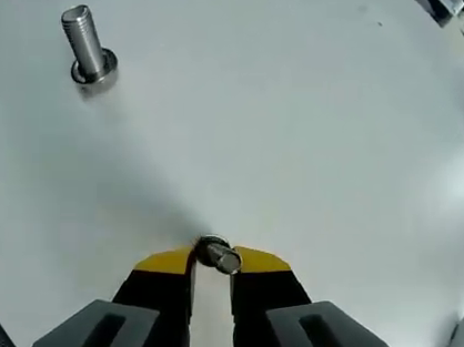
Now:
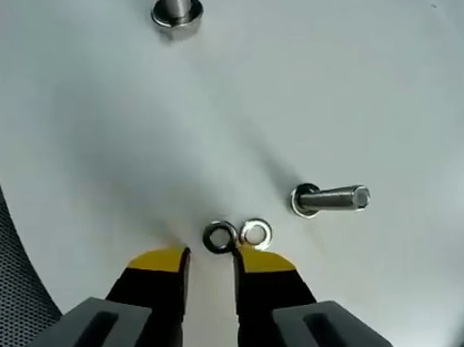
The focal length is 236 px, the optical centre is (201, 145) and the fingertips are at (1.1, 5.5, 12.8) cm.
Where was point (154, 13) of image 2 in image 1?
[74, 70]
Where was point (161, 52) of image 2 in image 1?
[82, 106]
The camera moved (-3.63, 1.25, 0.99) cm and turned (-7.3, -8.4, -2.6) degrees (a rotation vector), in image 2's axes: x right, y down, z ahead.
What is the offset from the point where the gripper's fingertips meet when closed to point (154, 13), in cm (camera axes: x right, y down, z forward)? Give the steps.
Match in image 1: (74, 70)
Lens distortion: too large to triangulate
Depth: about 14.5 cm
Right of the camera: about -3.3 cm
Down from the camera: about -9.3 cm
From the fingertips = (right, down, depth) - fingertips = (-3.3, -9.3, 14.5) - (1.1, 5.5, 12.8) = (-4.4, -14.8, 1.7) cm
Is that point where the fingertips would close? no
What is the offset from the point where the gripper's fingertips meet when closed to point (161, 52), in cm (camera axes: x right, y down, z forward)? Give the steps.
Match in image 1: (82, 106)
Lens distortion: too large to triangulate
Depth: about 15.6 cm
Right of the camera: about -2.8 cm
Down from the camera: about -6.6 cm
From the fingertips = (right, down, depth) - fingertips = (-2.8, -6.6, 15.6) - (1.1, 5.5, 12.8) = (-3.9, -12.1, 2.8) cm
Is that point where the fingertips would close? no
